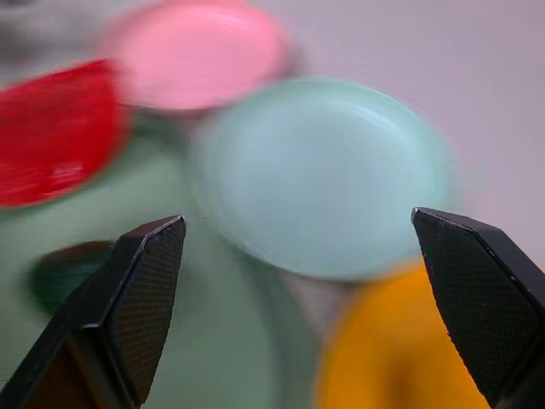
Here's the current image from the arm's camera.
Input: Work out how far the surface at <264, 128> is from the camera's viewpoint. Use a full sentence.
Output: The surface at <264, 128> lies at roughly 29.7 cm from the camera.
Input: Which one is closer up, the surface at <481, 296> or the surface at <328, 203>? Use a full sentence.
Output: Between the surface at <481, 296> and the surface at <328, 203>, the one closer to the camera is the surface at <481, 296>.
Input: Looking at this photo, what's the depth of the surface at <448, 195>? Use a full sentence.
Output: The surface at <448, 195> lies at roughly 25.7 cm from the camera.
Input: Is the surface at <100, 286> at a shallower depth than the surface at <349, 114>? Write 1 for yes and 0 for no.
Output: 1
Input: I want to know how far the surface at <143, 338> is from the camera. Use a full sentence.
Output: From the viewpoint of this photo, the surface at <143, 338> is 6.9 cm away.
Input: Can you estimate how far the surface at <264, 128> is from the surface at <143, 338>? Use a full sentence.
Output: The estimated distance from the surface at <264, 128> to the surface at <143, 338> is 24.8 cm.
